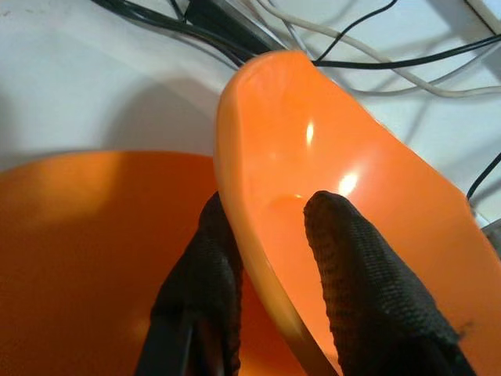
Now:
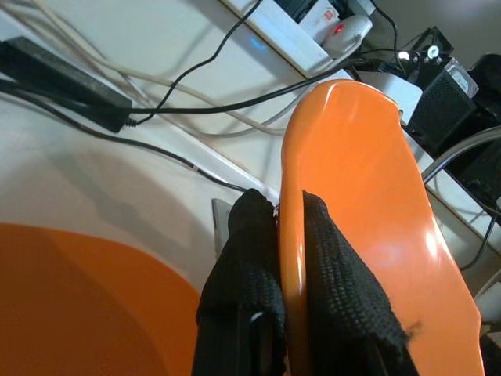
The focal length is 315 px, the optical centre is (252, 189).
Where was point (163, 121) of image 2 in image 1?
hidden
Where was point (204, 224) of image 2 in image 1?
hidden
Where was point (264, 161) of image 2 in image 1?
[412, 125]
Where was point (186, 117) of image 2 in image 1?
[338, 72]
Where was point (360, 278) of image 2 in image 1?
on the gripper
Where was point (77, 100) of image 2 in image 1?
[247, 49]
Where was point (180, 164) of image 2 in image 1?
hidden
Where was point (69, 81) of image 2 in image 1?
[241, 29]
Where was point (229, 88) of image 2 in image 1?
[394, 41]
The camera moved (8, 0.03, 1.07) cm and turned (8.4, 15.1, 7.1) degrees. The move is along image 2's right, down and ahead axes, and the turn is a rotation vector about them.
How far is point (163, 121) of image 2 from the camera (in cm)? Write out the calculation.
In image 1: hidden, so can't triangulate
Depth ≈ 45.1 cm
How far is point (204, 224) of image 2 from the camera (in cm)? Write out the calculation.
In image 1: hidden, so can't triangulate
Depth ≈ 36.4 cm
